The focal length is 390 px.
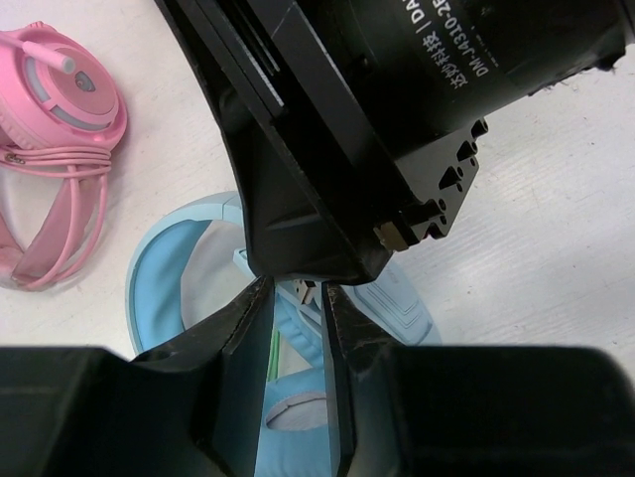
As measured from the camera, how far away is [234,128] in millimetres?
118

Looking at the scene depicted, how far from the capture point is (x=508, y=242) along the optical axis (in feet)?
0.84

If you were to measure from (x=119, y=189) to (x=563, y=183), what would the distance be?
0.35 metres

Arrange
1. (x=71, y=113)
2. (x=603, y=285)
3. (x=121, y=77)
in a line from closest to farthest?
(x=603, y=285) < (x=71, y=113) < (x=121, y=77)

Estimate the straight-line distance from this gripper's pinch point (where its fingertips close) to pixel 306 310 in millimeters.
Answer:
51

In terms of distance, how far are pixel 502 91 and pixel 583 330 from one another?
0.708 feet

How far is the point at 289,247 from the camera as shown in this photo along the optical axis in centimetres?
14.6

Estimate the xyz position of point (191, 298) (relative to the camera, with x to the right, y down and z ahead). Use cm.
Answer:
(-9.6, 4.6, 31.6)

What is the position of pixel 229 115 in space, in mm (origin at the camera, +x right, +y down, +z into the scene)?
(-24, -37, 114)

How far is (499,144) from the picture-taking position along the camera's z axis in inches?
10.36

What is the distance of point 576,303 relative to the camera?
0.787ft

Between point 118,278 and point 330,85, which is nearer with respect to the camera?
point 330,85

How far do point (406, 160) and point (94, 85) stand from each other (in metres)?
0.30

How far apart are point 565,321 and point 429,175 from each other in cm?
20.0

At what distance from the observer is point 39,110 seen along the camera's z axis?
26.8cm

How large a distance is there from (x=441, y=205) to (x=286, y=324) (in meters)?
0.12

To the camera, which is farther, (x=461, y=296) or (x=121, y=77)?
(x=121, y=77)

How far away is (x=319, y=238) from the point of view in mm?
131

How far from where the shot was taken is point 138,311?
0.842ft

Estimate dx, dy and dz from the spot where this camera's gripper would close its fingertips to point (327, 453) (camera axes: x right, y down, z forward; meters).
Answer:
(0.014, 0.080, 0.029)

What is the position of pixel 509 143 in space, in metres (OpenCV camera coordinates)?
(0.135, -0.067, 0.261)

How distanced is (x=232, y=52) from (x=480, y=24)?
0.183 ft

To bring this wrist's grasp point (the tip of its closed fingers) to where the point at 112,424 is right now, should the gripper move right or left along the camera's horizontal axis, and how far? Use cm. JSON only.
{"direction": "left", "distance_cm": 1.6}

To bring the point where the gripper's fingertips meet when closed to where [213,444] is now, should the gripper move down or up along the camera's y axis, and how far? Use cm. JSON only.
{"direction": "down", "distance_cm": 2.0}

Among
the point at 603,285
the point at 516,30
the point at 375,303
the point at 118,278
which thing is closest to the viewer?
the point at 516,30

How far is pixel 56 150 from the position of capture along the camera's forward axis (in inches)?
11.24

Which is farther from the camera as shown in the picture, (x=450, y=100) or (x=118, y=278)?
(x=118, y=278)
